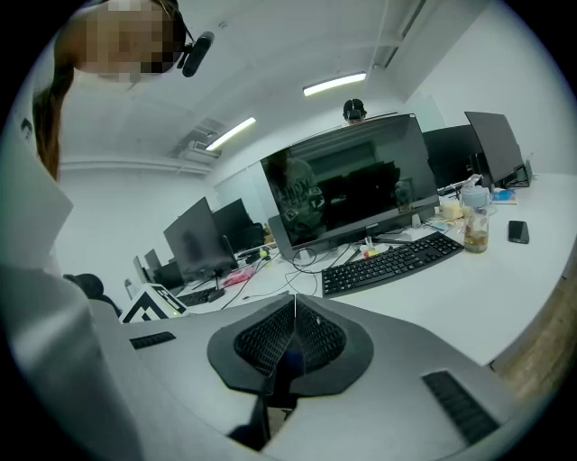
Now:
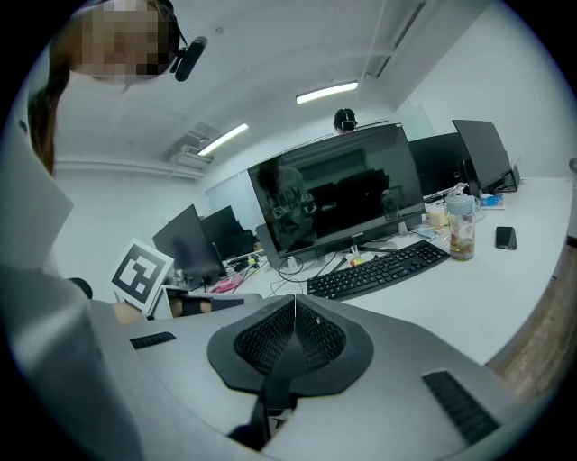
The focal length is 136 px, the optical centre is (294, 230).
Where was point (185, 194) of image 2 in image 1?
[193, 190]
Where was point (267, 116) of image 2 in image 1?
[274, 109]
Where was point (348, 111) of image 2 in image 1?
[356, 101]
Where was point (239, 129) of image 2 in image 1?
[246, 123]
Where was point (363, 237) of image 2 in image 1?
[377, 228]
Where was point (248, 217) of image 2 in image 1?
[257, 210]
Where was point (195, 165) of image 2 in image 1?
[203, 160]
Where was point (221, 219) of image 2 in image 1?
[232, 212]
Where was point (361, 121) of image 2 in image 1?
[371, 112]
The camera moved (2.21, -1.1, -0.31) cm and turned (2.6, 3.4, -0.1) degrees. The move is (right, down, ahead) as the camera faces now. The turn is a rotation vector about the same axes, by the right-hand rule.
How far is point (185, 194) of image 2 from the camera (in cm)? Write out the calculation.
Match in image 1: (193, 190)
Lens distortion: too large to triangulate
Depth by eye ≈ 287.2 cm
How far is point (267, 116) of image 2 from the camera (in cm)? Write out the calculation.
Match in image 1: (274, 109)
Lens distortion: too large to triangulate
Depth by eye ≈ 261.1 cm
